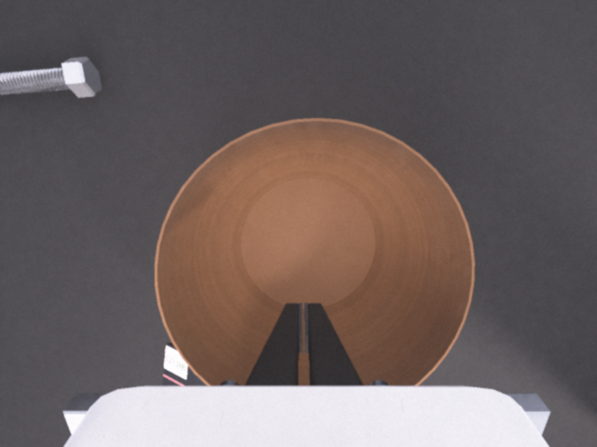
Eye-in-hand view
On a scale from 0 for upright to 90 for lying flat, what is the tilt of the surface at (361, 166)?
29 deg.
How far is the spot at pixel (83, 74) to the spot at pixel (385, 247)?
202 mm.
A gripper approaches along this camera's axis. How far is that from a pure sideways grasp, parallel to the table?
80 deg.
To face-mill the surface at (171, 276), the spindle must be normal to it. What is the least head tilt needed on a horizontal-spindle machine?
5 deg.
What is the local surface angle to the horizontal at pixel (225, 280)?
56 deg.
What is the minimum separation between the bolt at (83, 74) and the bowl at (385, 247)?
95 mm.
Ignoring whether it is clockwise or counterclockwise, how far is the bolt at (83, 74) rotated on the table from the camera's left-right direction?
5 deg.
